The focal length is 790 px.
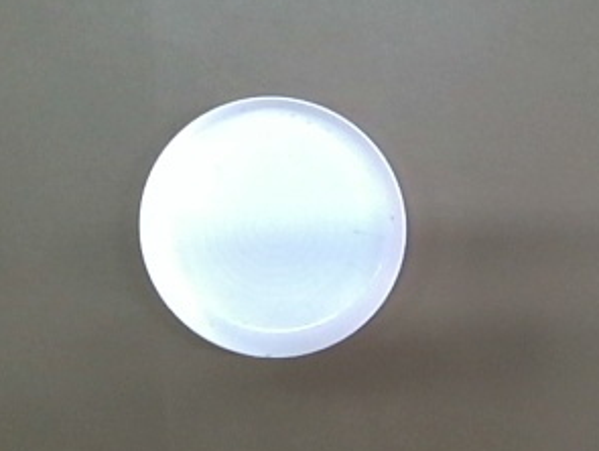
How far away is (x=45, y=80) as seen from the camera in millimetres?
566

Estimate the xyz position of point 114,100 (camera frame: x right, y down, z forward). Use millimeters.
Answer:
(-127, -87, 565)

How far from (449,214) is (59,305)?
29.1 cm

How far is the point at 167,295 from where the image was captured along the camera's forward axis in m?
0.57

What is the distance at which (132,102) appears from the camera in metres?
0.56

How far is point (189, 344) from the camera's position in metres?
0.59

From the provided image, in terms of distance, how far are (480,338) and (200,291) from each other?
0.21 m

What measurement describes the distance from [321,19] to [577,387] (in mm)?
330

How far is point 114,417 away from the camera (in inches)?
23.86

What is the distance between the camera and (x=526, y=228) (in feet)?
1.83

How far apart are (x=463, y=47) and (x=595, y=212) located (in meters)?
0.15

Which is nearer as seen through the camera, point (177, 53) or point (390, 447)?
point (177, 53)

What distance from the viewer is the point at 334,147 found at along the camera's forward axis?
1.822 feet

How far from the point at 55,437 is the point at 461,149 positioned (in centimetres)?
37.1

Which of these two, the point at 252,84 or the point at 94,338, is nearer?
the point at 252,84

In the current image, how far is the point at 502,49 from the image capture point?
538 millimetres

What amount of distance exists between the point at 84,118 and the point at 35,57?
2.05 inches

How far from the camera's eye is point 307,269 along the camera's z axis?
573mm

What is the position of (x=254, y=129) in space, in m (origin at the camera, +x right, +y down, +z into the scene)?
(-0.030, -0.068, 0.557)

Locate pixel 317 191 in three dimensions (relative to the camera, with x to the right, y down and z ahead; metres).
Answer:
(0.014, -0.024, 0.563)
